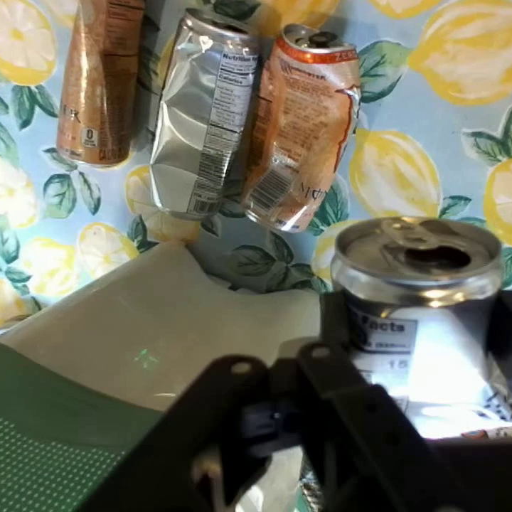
Which direction should the silver can at (205, 97) be nudged, right or left, to bring it sideways toward the drink can at (310, 79) in the picture?

right

Panning a tight window horizontally from the silver can at (205, 97) toward the drink can at (310, 79): is that a pan to the left or right?

right

